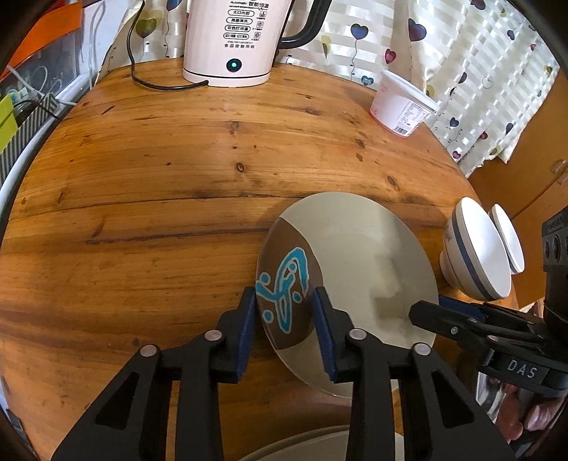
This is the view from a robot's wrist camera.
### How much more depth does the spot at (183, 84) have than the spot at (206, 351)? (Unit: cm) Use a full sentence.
The distance from the camera to the spot at (183, 84) exceeds that to the spot at (206, 351) by 16.7 cm.

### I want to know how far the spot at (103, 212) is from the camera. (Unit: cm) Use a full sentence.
As far as I can tell, the spot at (103, 212) is 12.6 cm from the camera.

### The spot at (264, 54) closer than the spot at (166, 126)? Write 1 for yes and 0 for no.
0

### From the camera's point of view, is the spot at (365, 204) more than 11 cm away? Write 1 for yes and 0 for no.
1

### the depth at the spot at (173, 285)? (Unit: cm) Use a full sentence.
The estimated depth of the spot at (173, 285) from the camera is 12.1 cm.

